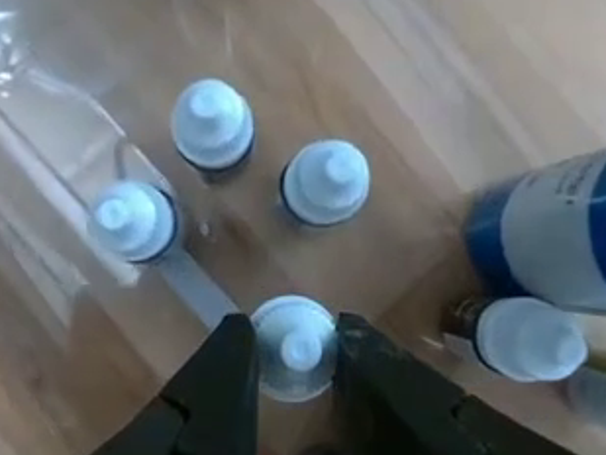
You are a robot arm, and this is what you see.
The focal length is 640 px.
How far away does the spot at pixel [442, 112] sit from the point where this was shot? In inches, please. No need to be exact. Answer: Looks like 7 in.
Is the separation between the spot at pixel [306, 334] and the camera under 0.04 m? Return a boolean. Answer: False
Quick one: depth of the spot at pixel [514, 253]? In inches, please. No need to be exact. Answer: I'd say 6 in.
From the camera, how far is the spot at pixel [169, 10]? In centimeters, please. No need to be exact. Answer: Close to 17 cm.
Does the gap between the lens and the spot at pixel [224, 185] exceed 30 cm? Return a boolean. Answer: False
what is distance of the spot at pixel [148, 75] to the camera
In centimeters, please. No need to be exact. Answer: 17 cm from the camera.
